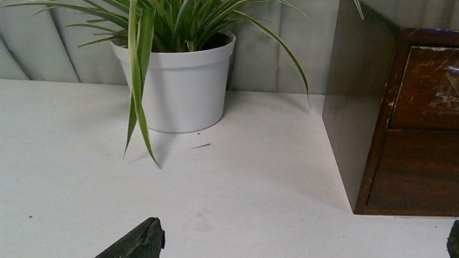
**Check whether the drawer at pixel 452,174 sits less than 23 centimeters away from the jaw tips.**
no

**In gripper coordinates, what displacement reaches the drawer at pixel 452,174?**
right 18.8 centimeters, down 12.7 centimeters, forward 24.0 centimeters

